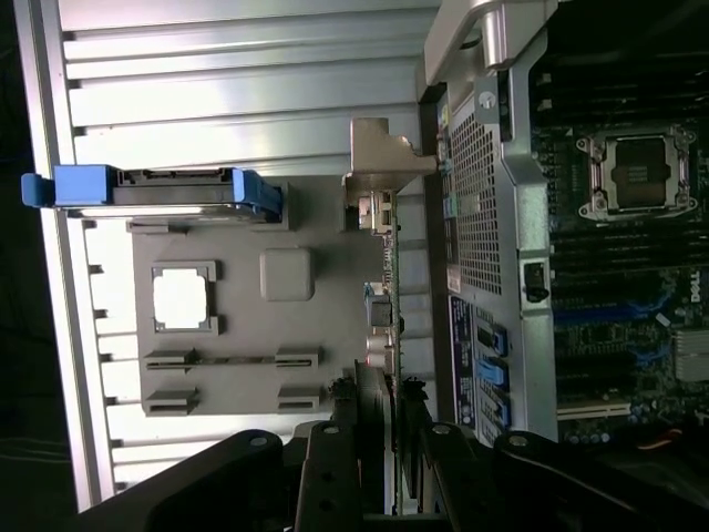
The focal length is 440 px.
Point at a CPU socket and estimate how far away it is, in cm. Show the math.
Location: (638, 166)
Edges: (589, 177), (688, 170)
Span in the image = sqrt((688 - 589)^2 + (177 - 170)^2) = 99 px
Real span: about 8.5 cm
Depth = focal length * real span / span in the image = 440 * 8.5 / 99 = 37.8 cm
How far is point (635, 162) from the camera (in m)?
0.361
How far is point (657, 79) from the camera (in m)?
0.356
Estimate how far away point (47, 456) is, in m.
1.288
